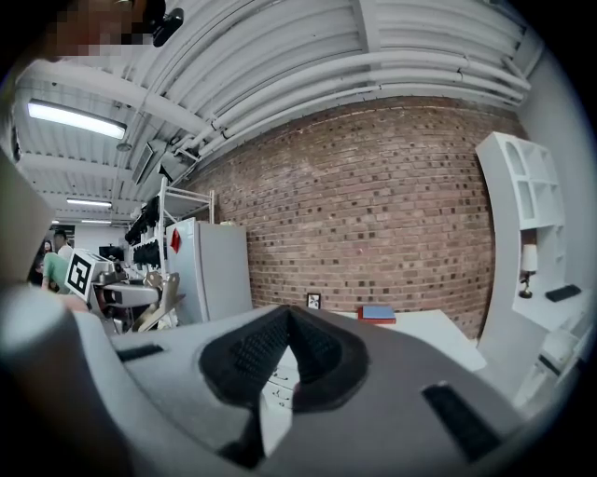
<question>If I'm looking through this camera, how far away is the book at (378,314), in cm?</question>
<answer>Estimated at 78.8 cm.</answer>
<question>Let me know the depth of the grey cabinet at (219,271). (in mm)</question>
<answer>969 mm.</answer>
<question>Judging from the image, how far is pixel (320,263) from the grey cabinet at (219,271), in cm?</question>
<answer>Roughly 76.6 cm in a straight line.</answer>
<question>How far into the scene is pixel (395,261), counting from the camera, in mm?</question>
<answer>Maybe 854 mm.</answer>
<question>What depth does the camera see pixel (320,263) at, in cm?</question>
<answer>About 107.4 cm from the camera.</answer>
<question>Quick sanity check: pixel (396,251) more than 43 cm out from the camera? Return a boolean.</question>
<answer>true</answer>
